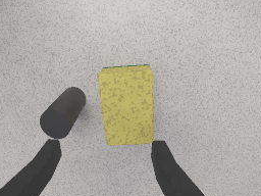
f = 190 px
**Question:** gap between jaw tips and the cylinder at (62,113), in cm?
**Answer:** 7.6 centimeters away.

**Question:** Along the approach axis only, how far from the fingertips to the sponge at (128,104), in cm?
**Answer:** Something like 9.2 centimeters.

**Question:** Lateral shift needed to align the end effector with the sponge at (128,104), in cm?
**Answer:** Probably 1.8 centimeters to the right.

